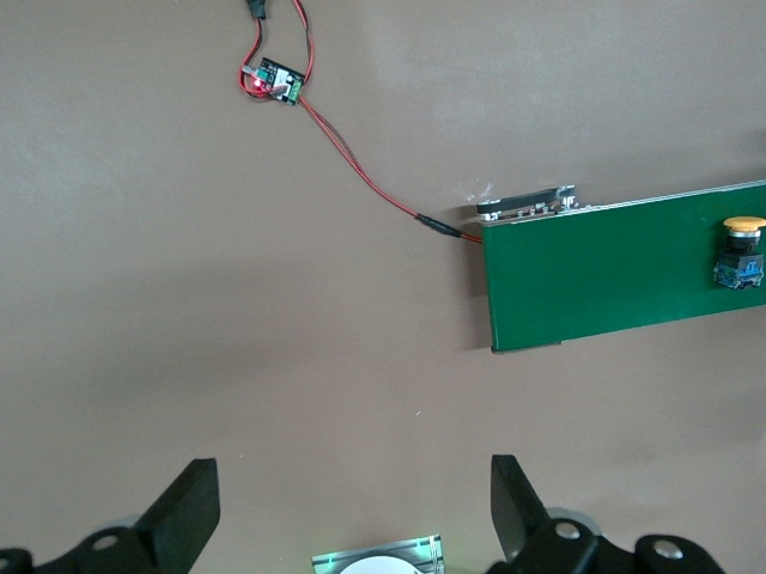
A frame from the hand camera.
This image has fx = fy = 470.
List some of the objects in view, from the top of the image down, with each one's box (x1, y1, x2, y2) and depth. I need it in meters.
- small green circuit board: [256, 57, 305, 106]; 0.507 m
- green metal box: [482, 181, 766, 352]; 0.525 m

